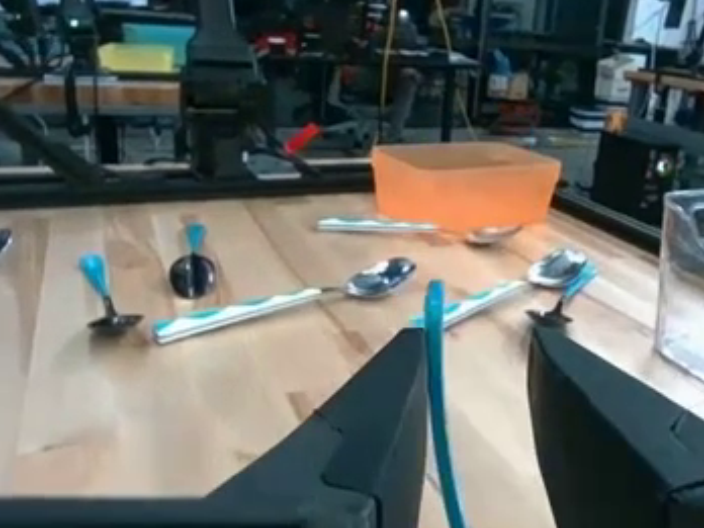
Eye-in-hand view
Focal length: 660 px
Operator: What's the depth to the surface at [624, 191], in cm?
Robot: 361 centimetres
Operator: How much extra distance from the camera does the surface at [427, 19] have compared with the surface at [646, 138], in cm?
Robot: 131 centimetres
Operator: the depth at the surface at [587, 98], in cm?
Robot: 545 centimetres
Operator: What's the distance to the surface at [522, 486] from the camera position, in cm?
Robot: 31 centimetres
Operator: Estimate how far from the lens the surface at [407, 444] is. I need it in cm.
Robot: 7 centimetres
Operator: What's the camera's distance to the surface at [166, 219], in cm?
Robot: 68 centimetres
